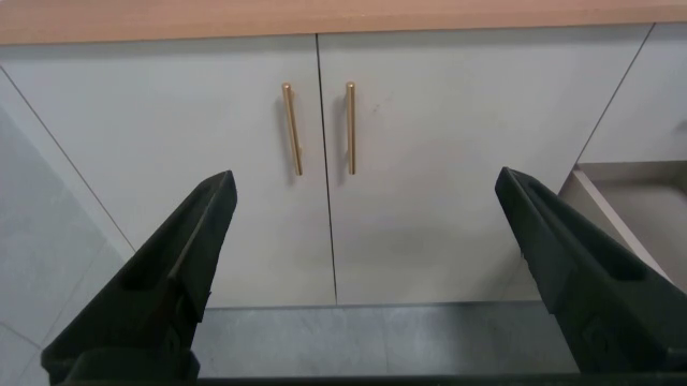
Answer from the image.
Question: Is it the case that the surface at (326, 78) lies farther from the camera than the surface at (444, 356)? True or false?
Answer: false

Question: Do you think the surface at (157, 183) or the surface at (362, 93) is closer to the camera?
Answer: the surface at (362, 93)

Question: How far is the surface at (403, 367) from where the picture was taken? Roughly is fine.
Answer: approximately 34 inches

Question: What's the range from the camera to the surface at (527, 151)? Roughly is fine.
Answer: approximately 21 inches

